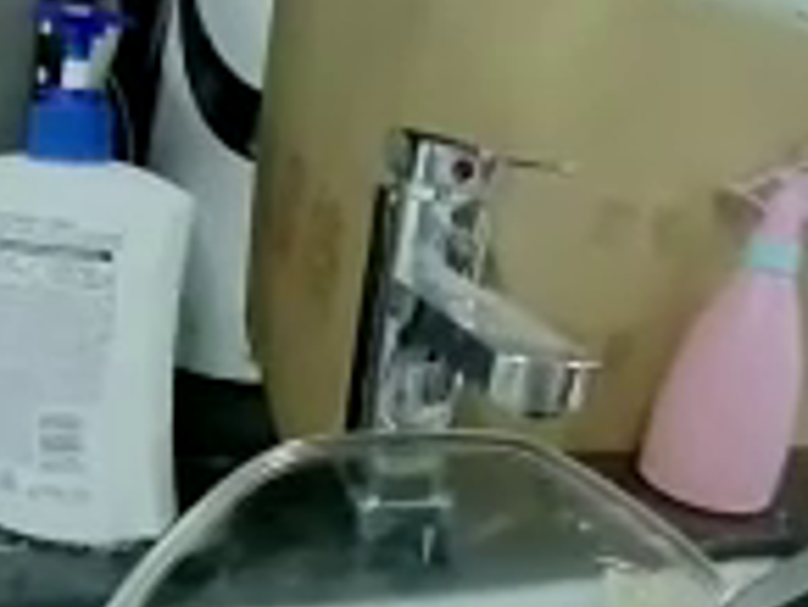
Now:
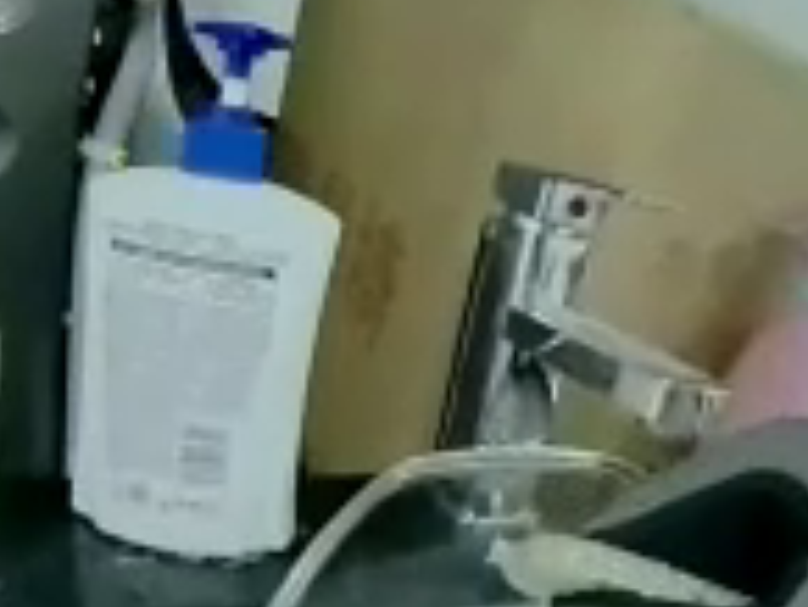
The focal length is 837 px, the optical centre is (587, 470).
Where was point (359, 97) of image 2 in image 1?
[307, 70]
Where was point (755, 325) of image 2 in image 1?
[704, 293]
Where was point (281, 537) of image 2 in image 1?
[155, 524]
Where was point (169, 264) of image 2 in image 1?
[14, 252]
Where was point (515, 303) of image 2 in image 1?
[398, 273]
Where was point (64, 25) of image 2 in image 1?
[9, 18]
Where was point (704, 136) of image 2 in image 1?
[629, 91]
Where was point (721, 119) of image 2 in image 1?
[647, 72]
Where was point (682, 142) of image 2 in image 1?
[603, 98]
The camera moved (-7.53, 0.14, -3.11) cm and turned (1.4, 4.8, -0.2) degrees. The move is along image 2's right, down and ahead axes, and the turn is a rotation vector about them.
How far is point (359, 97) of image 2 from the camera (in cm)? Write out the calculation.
Match in image 1: (307, 70)
Lens distortion: too large to triangulate
Depth ~ 58.4 cm
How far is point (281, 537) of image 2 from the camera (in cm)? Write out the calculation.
Match in image 1: (155, 524)
Lens distortion: too large to triangulate
Depth ~ 33.5 cm
